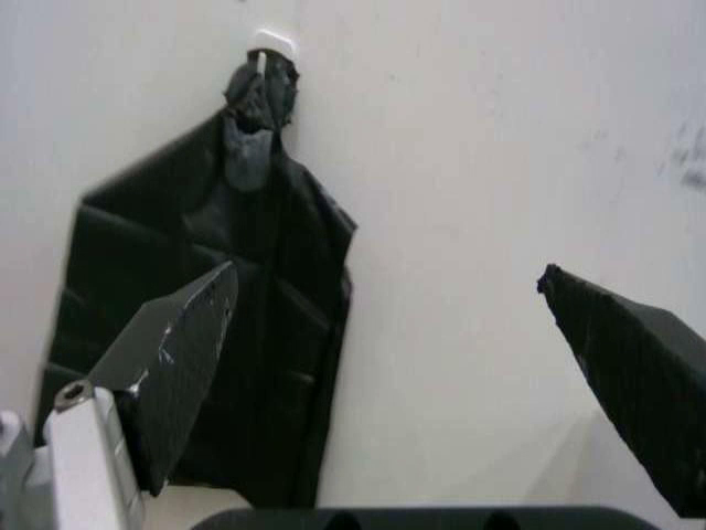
Input: What depth does the camera see the point at (584, 87) at?
[A] 4cm
[B] 20cm
[C] 43cm
[D] 9cm
Output: C
Input: What depth does the camera see the point at (503, 308) at?
[A] 46cm
[B] 27cm
Output: A
Input: What depth does the camera see the point at (413, 74) at?
[A] 458cm
[B] 96cm
[C] 44cm
[D] 209cm
Output: C
Input: What depth does the camera see the point at (60, 171) at?
[A] 46cm
[B] 312cm
[C] 165cm
[D] 87cm
Output: A
Input: What depth does the camera see the point at (654, 57) at?
[A] 43cm
[B] 26cm
Output: A
